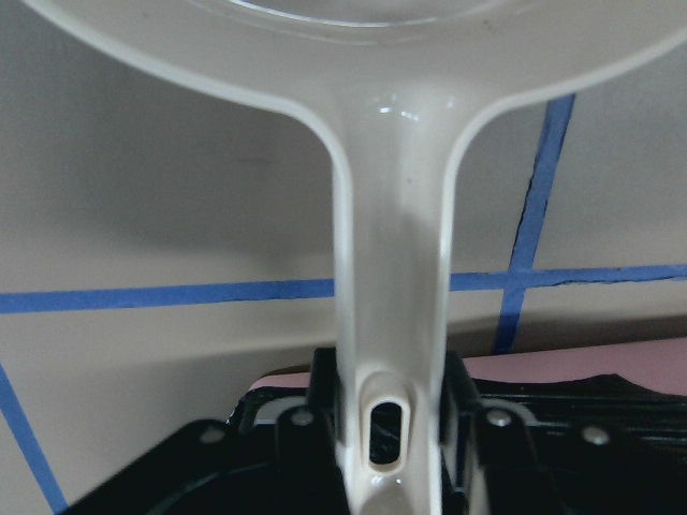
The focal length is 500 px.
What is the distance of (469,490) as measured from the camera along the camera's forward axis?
0.331 ft

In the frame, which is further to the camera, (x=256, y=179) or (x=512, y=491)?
(x=256, y=179)

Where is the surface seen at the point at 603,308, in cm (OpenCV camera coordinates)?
(11.8, 2.4, 22.9)

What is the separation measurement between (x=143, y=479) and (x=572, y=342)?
0.678ft

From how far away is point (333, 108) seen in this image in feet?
0.446

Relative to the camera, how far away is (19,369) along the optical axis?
0.210m

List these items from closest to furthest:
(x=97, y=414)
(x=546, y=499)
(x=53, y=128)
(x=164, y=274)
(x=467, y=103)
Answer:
(x=546, y=499), (x=467, y=103), (x=53, y=128), (x=164, y=274), (x=97, y=414)

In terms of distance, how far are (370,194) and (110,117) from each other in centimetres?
9.5

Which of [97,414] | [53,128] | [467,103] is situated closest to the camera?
[467,103]

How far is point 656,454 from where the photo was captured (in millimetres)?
95

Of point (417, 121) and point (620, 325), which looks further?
point (620, 325)

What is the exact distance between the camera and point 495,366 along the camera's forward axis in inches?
8.97

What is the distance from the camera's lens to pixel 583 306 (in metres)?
0.227

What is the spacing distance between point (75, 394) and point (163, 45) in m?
0.165

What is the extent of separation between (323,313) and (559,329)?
0.111 m

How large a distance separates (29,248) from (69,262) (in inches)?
0.57

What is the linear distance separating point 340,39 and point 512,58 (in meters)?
0.051

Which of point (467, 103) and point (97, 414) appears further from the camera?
point (97, 414)

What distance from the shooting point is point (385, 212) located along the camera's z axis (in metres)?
0.146

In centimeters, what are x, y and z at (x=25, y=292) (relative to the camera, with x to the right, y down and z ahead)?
(-12.7, 1.4, 19.4)

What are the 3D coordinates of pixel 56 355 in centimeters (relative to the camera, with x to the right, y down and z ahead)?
(-12.3, 4.2, 20.8)

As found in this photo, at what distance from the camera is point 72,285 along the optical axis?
0.195 m

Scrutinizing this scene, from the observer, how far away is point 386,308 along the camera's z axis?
0.495 ft
